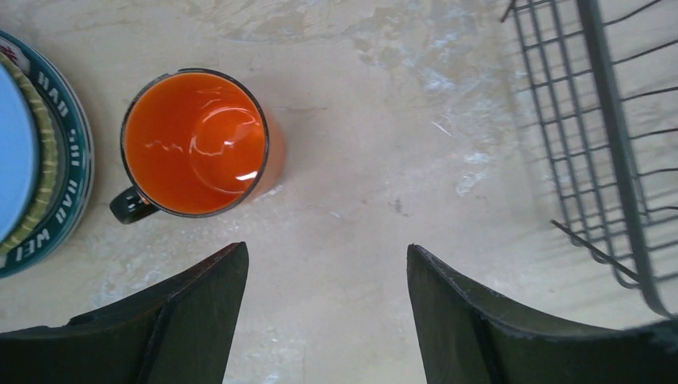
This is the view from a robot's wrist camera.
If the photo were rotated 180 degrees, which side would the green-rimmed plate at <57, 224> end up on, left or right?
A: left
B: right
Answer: B
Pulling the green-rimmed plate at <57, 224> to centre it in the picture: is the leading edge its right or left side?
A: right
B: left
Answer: A
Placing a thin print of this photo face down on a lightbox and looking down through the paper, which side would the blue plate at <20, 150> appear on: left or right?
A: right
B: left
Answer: A
